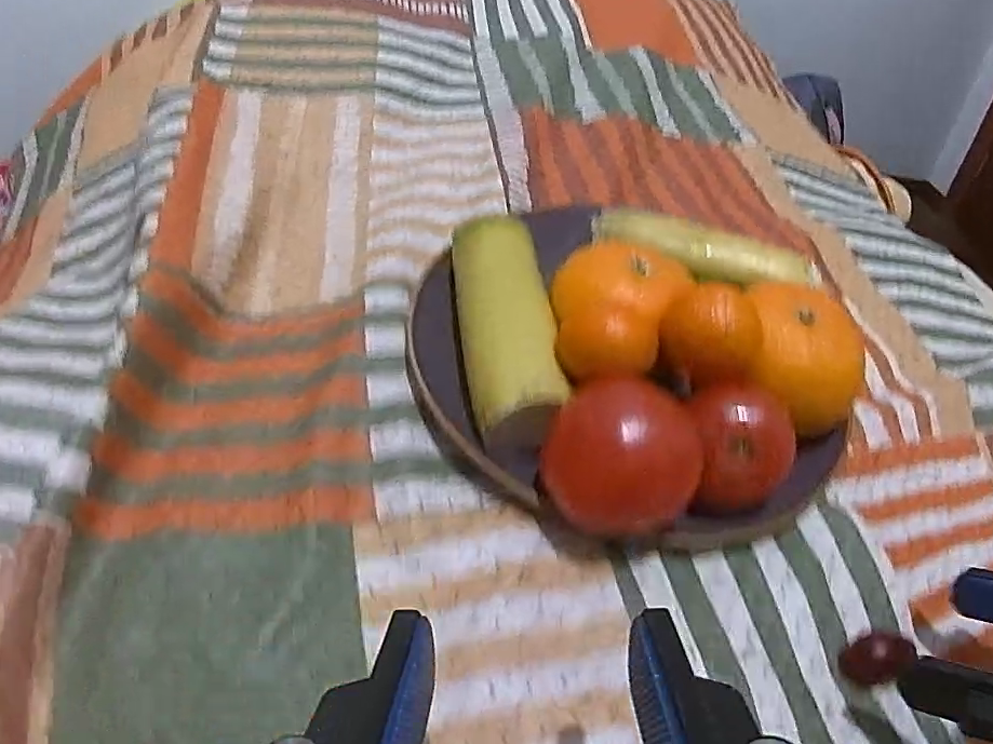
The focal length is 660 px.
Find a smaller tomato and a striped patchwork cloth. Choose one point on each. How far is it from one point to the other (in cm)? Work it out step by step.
Smaller tomato: at (740, 419), depth ~ 21.5 cm
Striped patchwork cloth: at (134, 497), depth ~ 20.6 cm
Offset across the image ~ 21.4 cm
Depth offset = 21.5 - 20.6 = 0.9 cm
Distance = sqrt(offset across the image**2 + depth offset**2) = sqrt(21.4**2 + 0.9**2) = 21.4 cm
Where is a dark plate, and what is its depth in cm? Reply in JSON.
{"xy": [434, 346], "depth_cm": 25.3}
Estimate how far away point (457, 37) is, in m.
0.435
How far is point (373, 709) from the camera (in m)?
0.090
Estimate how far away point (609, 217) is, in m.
0.291
